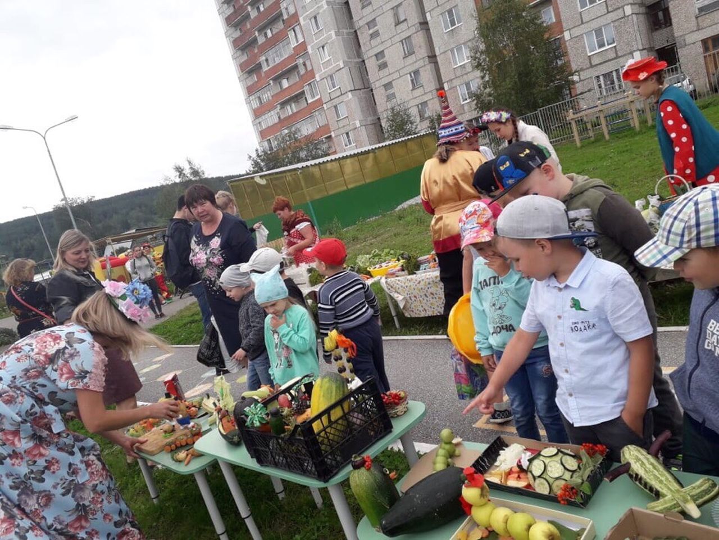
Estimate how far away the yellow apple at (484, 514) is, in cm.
178.1
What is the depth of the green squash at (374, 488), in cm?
204.3
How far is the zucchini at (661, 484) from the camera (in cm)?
165.1
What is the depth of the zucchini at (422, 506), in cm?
191.8
